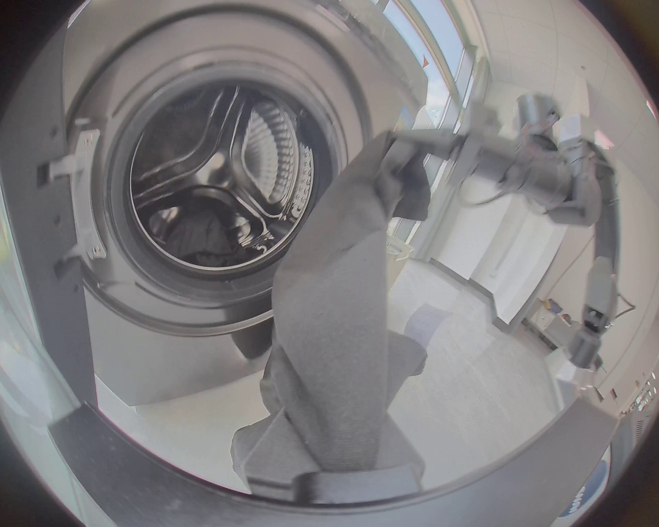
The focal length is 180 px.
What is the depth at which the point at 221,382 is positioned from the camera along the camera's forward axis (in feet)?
1.163

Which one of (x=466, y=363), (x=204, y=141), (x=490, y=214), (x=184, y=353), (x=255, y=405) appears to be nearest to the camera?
(x=184, y=353)

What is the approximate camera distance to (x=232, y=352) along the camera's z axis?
32.3 cm

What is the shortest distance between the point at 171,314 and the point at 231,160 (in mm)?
373

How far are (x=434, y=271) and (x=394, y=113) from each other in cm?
208.7

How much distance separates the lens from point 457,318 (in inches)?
44.30

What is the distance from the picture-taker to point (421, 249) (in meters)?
2.034

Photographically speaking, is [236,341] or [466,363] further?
[466,363]

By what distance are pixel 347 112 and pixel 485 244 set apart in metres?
2.435

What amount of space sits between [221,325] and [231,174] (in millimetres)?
363

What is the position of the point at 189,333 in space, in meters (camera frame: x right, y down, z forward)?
(-0.227, 0.115, 0.235)

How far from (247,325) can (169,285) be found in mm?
166

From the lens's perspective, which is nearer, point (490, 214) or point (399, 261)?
point (399, 261)

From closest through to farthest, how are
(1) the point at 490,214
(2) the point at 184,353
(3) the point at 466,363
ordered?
(2) the point at 184,353, (3) the point at 466,363, (1) the point at 490,214

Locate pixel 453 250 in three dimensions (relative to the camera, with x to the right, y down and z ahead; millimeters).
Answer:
(1598, -167, 2002)

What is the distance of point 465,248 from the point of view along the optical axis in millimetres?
1907

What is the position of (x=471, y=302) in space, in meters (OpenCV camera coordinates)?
(1.463, 0.405, 1.507)

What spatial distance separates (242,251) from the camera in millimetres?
374

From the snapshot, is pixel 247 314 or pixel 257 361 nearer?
pixel 247 314

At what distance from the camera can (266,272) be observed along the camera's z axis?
321 millimetres

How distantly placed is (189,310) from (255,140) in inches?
17.07

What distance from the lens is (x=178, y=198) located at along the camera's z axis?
1.128 ft

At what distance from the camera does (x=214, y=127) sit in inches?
12.19
